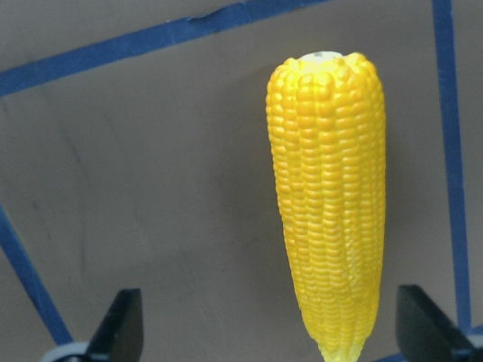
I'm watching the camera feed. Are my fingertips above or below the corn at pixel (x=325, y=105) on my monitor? below
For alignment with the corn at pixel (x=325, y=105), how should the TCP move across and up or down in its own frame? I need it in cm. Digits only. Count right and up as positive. (+2.4, +7.3)
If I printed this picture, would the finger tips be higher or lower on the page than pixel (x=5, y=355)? higher
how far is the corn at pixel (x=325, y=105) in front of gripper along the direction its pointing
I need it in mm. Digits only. 10
